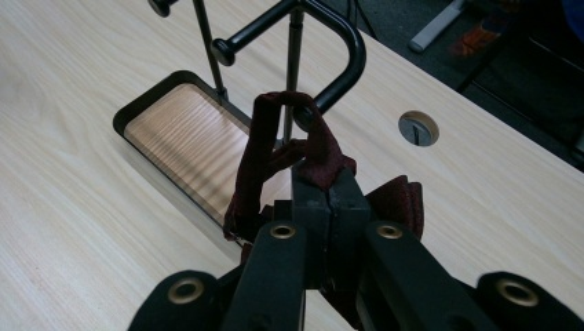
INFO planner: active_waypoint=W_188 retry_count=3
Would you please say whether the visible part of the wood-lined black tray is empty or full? Empty
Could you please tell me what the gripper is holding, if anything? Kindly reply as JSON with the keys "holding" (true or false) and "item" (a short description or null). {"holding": true, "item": "dark red fabric"}
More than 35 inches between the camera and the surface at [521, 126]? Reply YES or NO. YES
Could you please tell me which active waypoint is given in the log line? The active waypoint is W_188.
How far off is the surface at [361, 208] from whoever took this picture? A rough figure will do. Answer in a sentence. The surface at [361, 208] is at a depth of 3 inches.
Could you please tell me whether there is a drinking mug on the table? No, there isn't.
